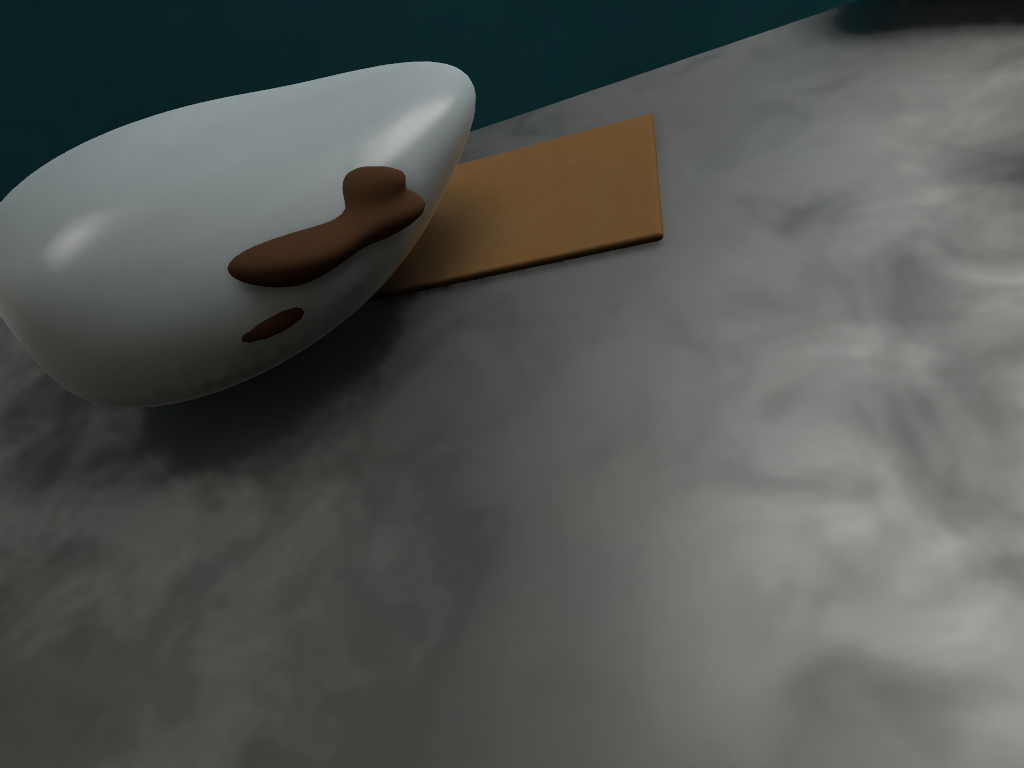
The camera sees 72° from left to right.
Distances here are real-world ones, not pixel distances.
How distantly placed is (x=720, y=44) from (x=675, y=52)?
0.220 ft

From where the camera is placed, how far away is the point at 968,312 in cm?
26.2

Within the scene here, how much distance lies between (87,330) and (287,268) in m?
0.099

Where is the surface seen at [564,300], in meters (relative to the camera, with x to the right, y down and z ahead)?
(0.026, -0.041, 0.347)

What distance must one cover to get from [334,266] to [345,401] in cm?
7.1

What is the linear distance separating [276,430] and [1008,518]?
11.76 inches

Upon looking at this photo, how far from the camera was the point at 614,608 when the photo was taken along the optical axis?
0.224 m

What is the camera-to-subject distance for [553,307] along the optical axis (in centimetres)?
34.6

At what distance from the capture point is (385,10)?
1.009 metres

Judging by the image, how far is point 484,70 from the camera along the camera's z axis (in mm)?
1069

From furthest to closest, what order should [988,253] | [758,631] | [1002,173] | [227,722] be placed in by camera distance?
[1002,173] → [988,253] → [227,722] → [758,631]

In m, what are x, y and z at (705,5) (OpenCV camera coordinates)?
(0.281, -0.549, 1.017)

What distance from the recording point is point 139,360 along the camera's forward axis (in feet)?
1.026

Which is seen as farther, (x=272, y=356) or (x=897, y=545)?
(x=272, y=356)

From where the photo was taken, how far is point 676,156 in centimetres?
41.0

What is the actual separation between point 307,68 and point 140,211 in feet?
2.814

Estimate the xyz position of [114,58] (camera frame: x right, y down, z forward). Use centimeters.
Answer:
(-59.1, -48.4, 104.2)

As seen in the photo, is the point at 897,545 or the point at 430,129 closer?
the point at 897,545

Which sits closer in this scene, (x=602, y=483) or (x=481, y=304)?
(x=602, y=483)

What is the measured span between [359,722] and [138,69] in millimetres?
1135

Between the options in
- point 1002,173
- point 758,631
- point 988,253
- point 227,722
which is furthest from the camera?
point 1002,173

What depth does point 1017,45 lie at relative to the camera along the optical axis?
378mm

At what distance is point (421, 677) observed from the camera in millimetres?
229
